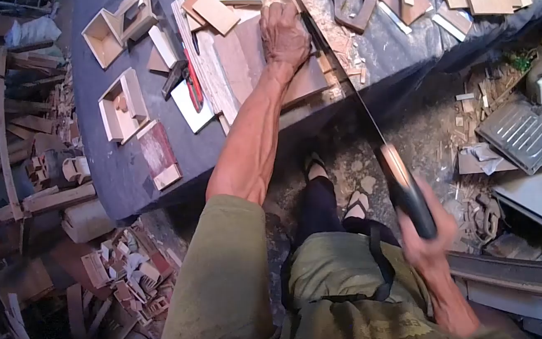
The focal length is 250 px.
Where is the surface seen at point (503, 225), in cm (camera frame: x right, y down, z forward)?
(129.3, 39.1, 97.5)

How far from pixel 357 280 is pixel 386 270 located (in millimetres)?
71

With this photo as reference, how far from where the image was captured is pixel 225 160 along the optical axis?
0.937 feet

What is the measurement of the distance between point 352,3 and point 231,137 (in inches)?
15.06

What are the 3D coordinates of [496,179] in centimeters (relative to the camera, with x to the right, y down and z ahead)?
(120.8, 10.4, 97.8)

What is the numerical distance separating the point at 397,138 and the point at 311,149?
0.445m

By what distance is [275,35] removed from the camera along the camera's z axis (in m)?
0.363

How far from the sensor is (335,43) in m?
0.432

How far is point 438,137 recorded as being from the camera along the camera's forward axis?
1097 millimetres

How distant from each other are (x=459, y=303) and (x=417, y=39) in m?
0.499

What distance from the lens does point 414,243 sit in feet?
0.866

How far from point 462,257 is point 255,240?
129.0cm

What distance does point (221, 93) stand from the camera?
0.470 metres

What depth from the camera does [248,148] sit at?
0.300 meters

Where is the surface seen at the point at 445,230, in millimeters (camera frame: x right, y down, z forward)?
(209, 83, 255)

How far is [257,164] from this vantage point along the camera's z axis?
0.305m

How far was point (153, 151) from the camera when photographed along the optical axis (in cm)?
53.4
